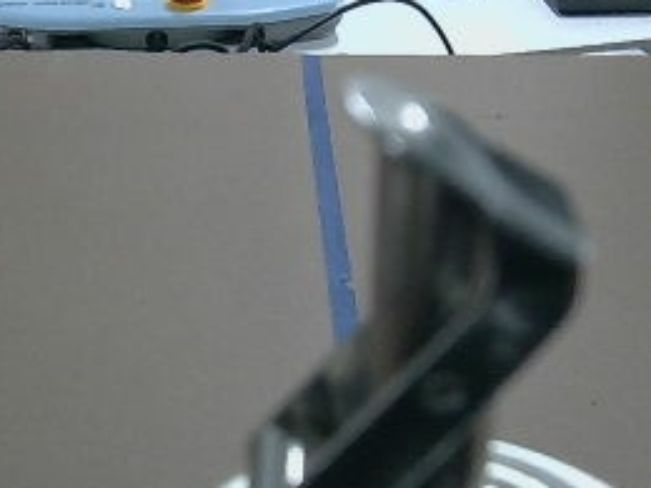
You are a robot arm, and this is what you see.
Operator: Please estimate how far the surface at column 401, row 193 lies from the surface at column 11, row 414.
Robot: About 10.4 inches.
Operator: Guess how far the surface at column 609, row 106 is from the lens.
Robot: About 23.6 inches.
Operator: nearer the camera? the surface at column 241, row 226 or the surface at column 11, row 414
Robot: The surface at column 11, row 414.
Operator: If you stretched a string from the surface at column 466, row 304 straight to the surface at column 609, row 163, how long would it be?
Robot: About 16.6 inches.
Operator: Depth-wise, the surface at column 609, row 163 or the surface at column 466, row 304: which comes first?
Robot: The surface at column 466, row 304.
Operator: In this picture, how far from the camera is the surface at column 351, row 131?
Robot: About 22.2 inches.
